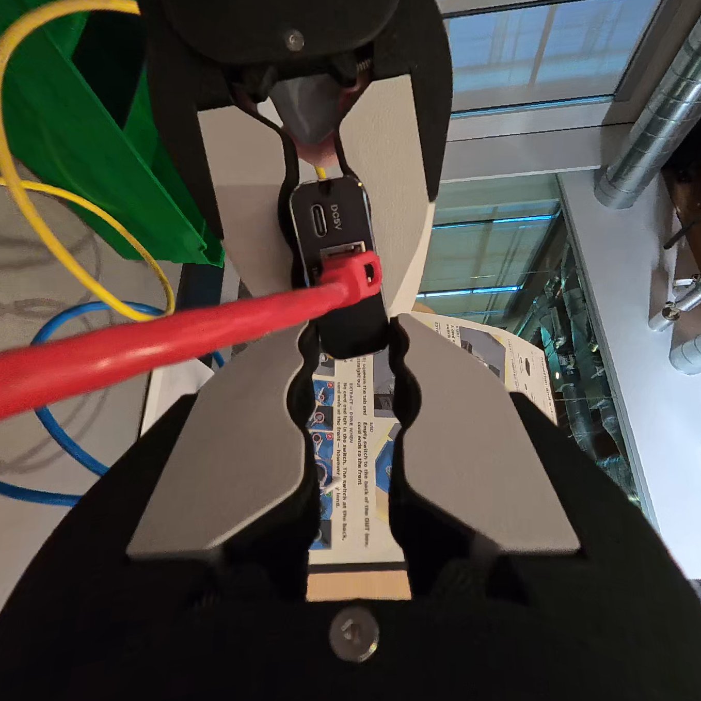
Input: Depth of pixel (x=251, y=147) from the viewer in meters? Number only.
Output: 0.136
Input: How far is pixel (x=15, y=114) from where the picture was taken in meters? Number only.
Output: 0.279
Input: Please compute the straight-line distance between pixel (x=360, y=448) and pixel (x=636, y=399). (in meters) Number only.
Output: 2.849
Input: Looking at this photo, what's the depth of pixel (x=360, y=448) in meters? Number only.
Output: 0.449
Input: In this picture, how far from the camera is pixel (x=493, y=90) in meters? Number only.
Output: 3.100
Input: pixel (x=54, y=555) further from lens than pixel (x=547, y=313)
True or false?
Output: False.
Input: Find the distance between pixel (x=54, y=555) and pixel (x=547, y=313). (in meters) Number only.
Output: 4.984
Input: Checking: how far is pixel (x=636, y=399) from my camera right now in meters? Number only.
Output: 2.627
